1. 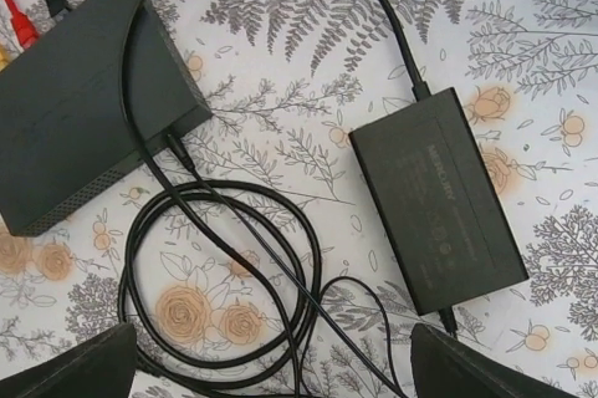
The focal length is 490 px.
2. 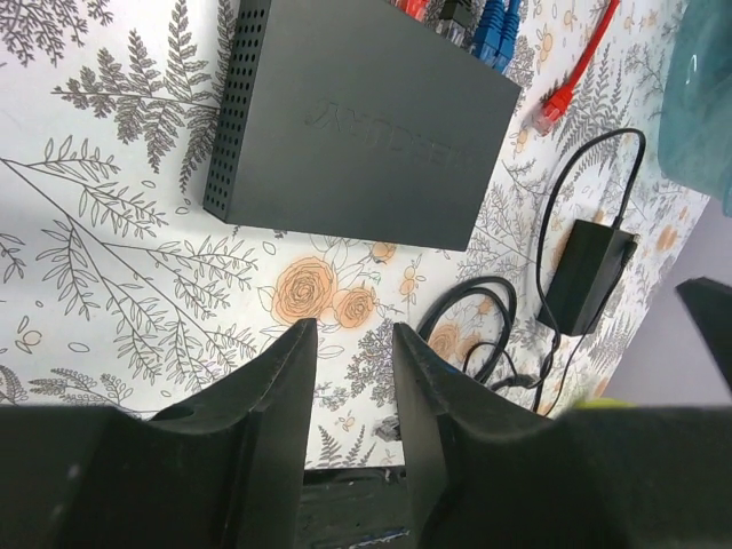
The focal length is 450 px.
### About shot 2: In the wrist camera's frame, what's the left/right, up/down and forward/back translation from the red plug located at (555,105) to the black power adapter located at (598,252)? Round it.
8 centimeters right, 10 centimeters down, 9 centimeters forward.

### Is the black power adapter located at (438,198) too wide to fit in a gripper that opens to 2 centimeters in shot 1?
Yes.

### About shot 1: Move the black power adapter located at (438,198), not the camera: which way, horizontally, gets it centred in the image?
Left.

